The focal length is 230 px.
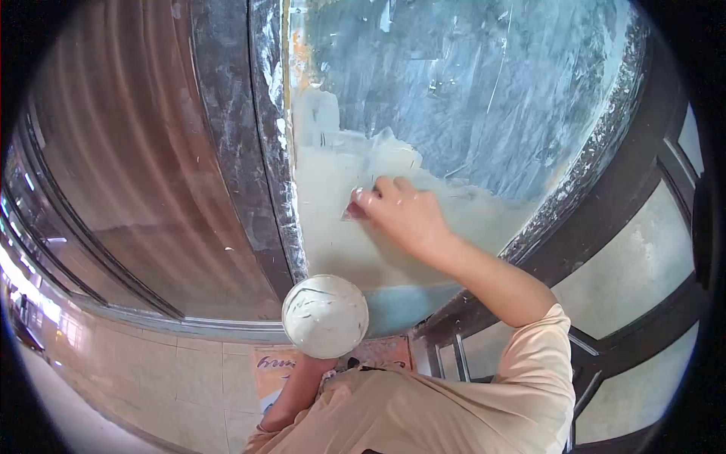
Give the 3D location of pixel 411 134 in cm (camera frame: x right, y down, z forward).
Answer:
(7.7, -13.1, 28.8)

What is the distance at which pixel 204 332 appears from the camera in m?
1.070

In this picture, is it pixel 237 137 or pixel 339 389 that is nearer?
pixel 237 137

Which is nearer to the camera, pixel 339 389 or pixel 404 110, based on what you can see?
pixel 404 110

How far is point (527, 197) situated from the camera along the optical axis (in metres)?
0.423

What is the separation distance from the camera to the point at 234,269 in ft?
3.347

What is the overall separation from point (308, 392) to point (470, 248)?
0.378 meters

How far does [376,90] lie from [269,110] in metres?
0.129

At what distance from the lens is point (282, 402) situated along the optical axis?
1.106 feet

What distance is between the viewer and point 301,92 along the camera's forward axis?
0.224 metres

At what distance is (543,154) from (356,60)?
385 millimetres

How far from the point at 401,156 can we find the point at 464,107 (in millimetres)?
116

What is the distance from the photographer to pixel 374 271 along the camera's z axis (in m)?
0.637

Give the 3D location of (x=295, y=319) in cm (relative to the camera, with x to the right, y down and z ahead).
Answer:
(-10.5, 15.7, 38.3)

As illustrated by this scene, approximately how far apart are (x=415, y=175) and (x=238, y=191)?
0.935ft

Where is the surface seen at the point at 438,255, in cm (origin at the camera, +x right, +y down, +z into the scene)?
(11.1, 3.2, 29.1)

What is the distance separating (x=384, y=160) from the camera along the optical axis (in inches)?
12.62

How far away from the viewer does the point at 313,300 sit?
15.92 inches

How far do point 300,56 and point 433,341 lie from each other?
142.2 cm

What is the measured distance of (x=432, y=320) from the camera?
3.734 ft
